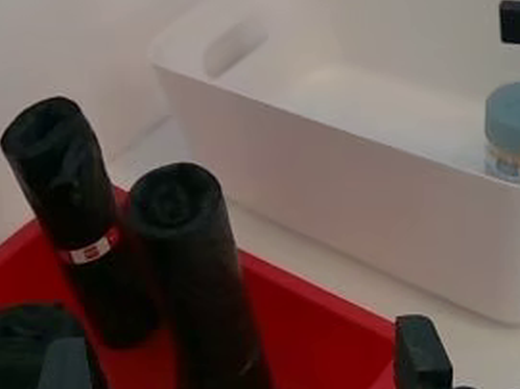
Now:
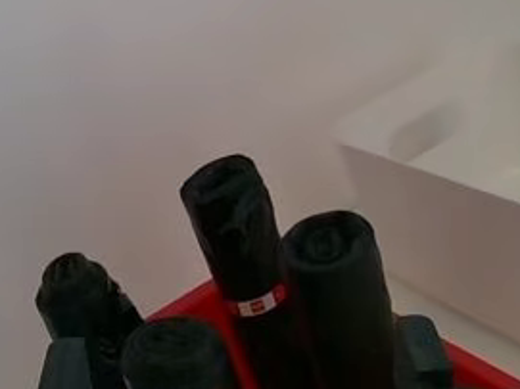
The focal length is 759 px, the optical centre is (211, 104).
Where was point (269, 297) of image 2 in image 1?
[103, 242]
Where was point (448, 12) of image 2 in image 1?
out of view
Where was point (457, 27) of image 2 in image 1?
out of view
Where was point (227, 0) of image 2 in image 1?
out of view
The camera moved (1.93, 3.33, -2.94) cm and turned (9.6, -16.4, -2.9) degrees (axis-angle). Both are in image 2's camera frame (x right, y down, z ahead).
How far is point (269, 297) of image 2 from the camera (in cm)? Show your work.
Match in image 1: (103, 242)
Lens distortion: small
Corrected for the turn = (103, 242) rotated by (-9.6, 16.4, 2.9) degrees = (312, 379)
Disparity in y = 379 - 297 = 82 px
Pixels from centre = 379 - 104 = 275 px
Depth = (focal length * move down - pixels from centre * move ahead) / disparity = (759 * 3.33 - 275 * (-2.94)) / 82 = (2527.47 - (-808.5)) / 82 = 3335.97 / 82 = 40.7 cm
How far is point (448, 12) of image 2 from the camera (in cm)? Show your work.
Match in image 1: out of view, so can't triangulate
Estimated depth ≈ 67.1 cm
